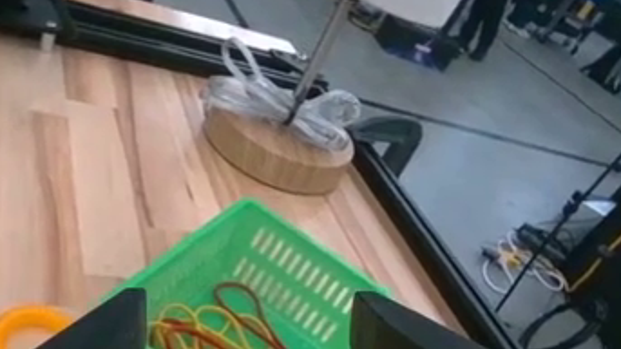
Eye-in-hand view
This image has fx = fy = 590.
So how far is the spot at 451,188 from the green tray at 247,348?
A) 141.1 centimeters
B) 75.8 centimeters
C) 262.8 centimeters
D) 489.5 centimeters
Answer: C) 262.8 centimeters
depth check: the spot at 109,228 vs the spot at 429,136, which is farther
A) the spot at 109,228
B) the spot at 429,136
Answer: B) the spot at 429,136
depth of the spot at 315,73
A) 53.3 centimeters
B) 30.3 centimeters
Answer: A) 53.3 centimeters
